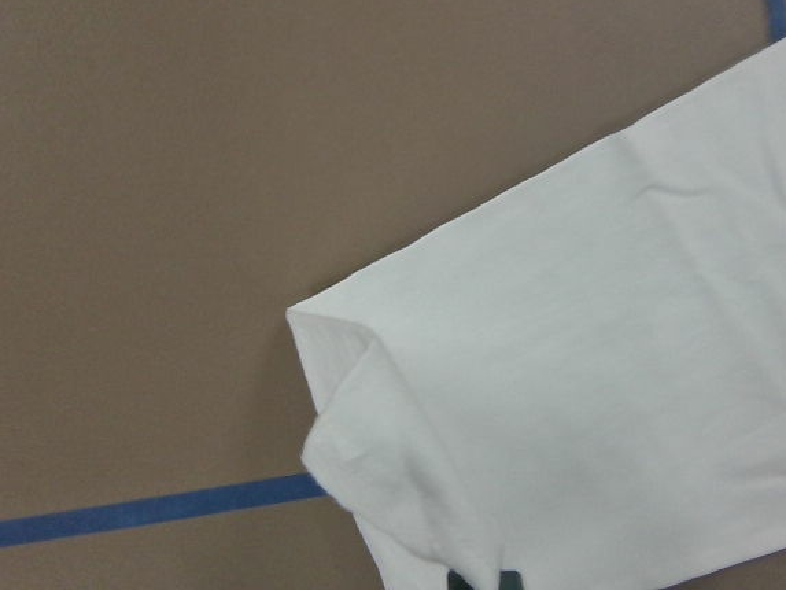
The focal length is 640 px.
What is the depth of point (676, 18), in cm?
26.6
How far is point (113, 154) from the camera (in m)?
0.250
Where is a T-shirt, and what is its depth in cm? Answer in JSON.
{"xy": [605, 384], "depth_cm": 25.7}
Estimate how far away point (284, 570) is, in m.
0.246
